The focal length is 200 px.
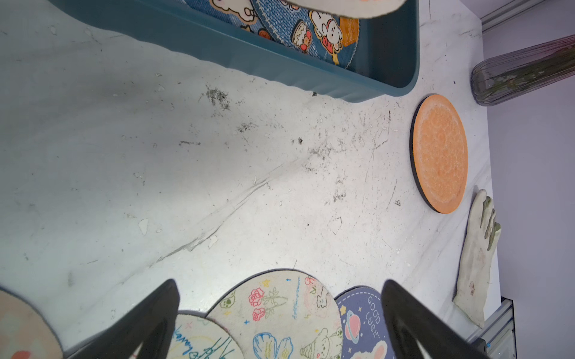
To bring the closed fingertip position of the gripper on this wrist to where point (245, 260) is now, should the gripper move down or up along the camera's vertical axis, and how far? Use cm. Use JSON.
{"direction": "down", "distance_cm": 2.6}

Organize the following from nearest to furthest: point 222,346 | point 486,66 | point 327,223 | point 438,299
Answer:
point 222,346 < point 327,223 < point 438,299 < point 486,66

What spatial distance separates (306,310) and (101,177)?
0.743ft

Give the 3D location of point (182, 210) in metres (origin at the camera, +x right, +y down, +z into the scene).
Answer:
(-0.087, 0.027, 0.173)

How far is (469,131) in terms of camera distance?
1.524 ft

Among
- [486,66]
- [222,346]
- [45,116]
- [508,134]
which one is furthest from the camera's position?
[508,134]

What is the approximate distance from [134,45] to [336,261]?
289 mm

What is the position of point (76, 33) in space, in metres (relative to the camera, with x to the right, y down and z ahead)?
(-0.151, -0.098, 0.146)

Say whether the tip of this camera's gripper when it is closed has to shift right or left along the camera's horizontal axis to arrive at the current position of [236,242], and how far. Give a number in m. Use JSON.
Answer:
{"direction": "left", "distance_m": 0.046}

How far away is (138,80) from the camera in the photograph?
163 mm

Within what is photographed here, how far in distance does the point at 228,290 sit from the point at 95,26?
225 millimetres

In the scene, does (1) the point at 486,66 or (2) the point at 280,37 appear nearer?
(2) the point at 280,37

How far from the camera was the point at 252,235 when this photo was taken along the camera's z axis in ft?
0.663

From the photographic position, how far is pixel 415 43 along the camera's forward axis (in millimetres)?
235

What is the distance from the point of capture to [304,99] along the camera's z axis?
0.243 m

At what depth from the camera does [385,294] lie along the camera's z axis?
0.305 ft

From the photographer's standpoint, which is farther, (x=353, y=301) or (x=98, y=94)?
(x=353, y=301)

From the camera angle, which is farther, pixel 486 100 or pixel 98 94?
pixel 486 100

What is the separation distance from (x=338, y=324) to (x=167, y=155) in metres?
0.258

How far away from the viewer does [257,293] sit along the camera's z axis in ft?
0.657

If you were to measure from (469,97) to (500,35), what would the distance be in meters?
0.233

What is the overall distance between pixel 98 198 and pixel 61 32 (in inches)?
4.45

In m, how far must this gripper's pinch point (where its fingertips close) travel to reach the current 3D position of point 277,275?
0.125

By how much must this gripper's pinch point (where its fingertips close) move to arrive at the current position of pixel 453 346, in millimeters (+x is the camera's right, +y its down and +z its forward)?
(50, -3, -36)

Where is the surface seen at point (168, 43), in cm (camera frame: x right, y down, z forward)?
(-9.1, -9.8, 15.8)

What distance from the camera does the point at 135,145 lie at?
6.28 inches

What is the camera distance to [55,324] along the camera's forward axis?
0.438 feet
